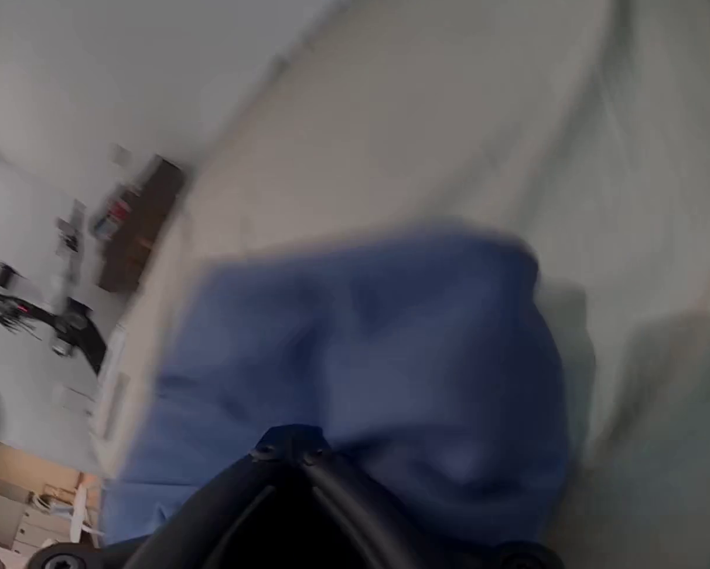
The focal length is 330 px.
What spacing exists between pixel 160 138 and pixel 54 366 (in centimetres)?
158.6

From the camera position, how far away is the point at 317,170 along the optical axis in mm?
291

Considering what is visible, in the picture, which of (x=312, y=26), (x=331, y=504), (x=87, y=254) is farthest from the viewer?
(x=87, y=254)

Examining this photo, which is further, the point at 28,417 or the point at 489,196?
the point at 28,417

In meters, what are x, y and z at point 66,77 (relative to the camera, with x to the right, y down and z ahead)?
(-1.464, -1.143, 1.066)

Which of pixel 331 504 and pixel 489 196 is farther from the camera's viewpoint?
pixel 489 196

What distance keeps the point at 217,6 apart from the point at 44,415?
2433 millimetres

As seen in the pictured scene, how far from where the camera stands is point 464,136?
0.547 feet

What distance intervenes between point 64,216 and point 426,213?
288.4 centimetres

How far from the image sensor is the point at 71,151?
5.009 ft

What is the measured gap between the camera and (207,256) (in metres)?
0.457

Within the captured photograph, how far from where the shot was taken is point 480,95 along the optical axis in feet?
0.558

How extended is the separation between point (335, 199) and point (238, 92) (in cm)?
147.1

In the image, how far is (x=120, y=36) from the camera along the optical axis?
96.4cm

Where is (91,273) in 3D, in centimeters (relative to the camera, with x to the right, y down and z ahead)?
(-199.4, -9.8, 198.2)

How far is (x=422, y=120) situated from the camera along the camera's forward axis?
203mm

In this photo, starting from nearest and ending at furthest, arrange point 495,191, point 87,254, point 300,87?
point 495,191, point 300,87, point 87,254

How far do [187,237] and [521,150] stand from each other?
0.704 metres

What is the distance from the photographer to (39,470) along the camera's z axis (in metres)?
1.851

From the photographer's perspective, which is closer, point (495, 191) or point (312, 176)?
point (495, 191)

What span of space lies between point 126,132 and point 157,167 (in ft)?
0.968

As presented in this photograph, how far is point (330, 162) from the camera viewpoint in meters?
0.280

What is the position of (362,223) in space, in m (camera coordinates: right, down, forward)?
(0.005, -0.037, 0.202)
